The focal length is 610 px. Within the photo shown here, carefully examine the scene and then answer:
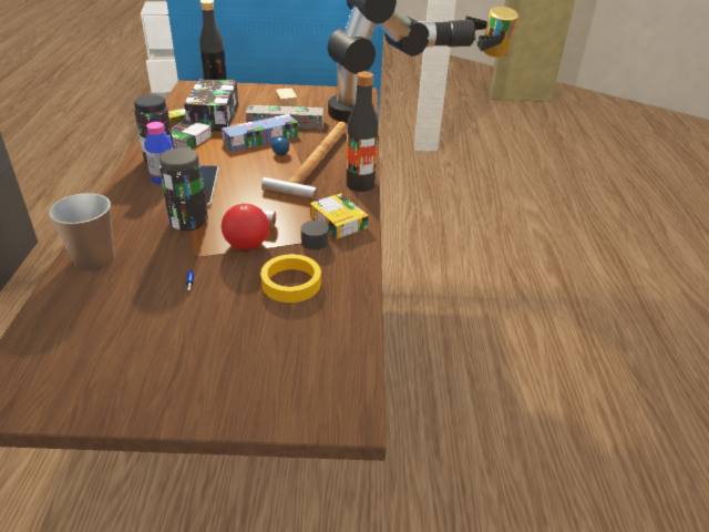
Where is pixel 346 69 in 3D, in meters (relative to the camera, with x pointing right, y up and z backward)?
(-0.020, 0.463, -1.440)

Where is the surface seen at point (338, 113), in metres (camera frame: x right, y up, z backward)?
(-0.039, 0.373, -1.497)

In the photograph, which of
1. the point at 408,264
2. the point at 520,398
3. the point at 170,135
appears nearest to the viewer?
the point at 170,135

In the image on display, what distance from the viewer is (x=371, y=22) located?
4.598 feet

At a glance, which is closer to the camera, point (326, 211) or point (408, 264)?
point (326, 211)

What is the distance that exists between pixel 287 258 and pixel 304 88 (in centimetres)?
81.7

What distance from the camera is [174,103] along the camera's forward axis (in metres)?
1.565

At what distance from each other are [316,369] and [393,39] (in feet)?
3.326

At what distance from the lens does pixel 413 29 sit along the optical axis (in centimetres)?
153.6

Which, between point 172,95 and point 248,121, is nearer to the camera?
point 248,121

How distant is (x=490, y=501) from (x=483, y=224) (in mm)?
1310

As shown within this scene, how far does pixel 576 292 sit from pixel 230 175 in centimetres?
148.1

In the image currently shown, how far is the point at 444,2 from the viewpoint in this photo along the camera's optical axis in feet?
8.807

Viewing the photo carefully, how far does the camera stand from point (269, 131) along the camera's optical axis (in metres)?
1.384

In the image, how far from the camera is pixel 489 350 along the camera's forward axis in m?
1.994

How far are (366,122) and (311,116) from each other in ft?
1.083

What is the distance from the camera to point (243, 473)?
5.259 ft

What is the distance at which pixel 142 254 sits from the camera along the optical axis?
105.0 centimetres

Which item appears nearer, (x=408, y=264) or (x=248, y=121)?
(x=248, y=121)

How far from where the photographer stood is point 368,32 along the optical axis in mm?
1412

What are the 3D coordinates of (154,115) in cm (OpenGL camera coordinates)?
(-40.1, 30.1, -122.5)

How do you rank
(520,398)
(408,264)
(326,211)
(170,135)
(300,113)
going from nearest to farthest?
(326,211) → (170,135) → (300,113) → (520,398) → (408,264)

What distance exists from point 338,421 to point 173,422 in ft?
0.683
